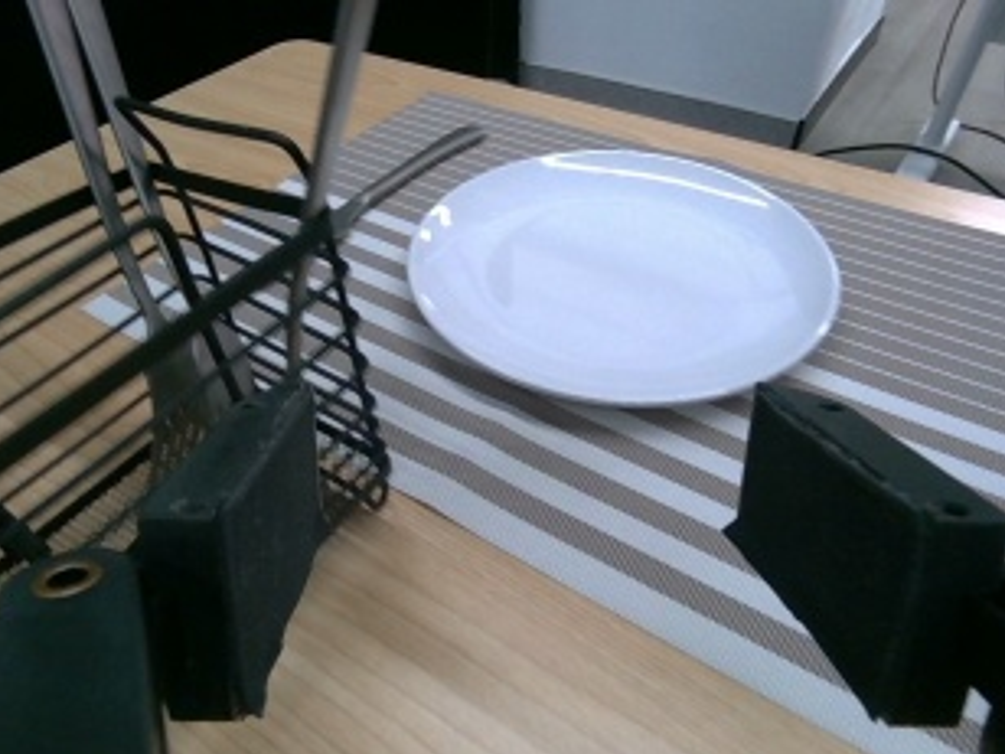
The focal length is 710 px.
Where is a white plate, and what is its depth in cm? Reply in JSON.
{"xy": [621, 275], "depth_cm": 35.2}
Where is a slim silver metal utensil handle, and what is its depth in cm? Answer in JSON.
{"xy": [347, 60], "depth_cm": 15.2}
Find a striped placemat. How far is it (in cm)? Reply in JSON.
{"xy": [990, 350], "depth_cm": 30.8}
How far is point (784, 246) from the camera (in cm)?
35.1
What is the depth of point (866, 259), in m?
0.36
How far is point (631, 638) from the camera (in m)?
0.23
